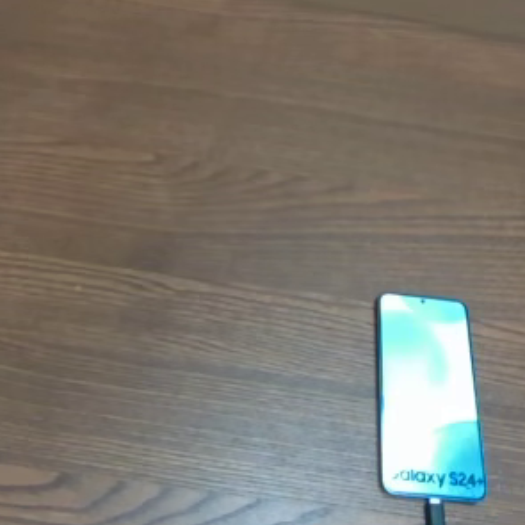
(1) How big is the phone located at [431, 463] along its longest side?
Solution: Around 15.4cm.
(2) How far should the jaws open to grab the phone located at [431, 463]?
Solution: Around 7.5cm.
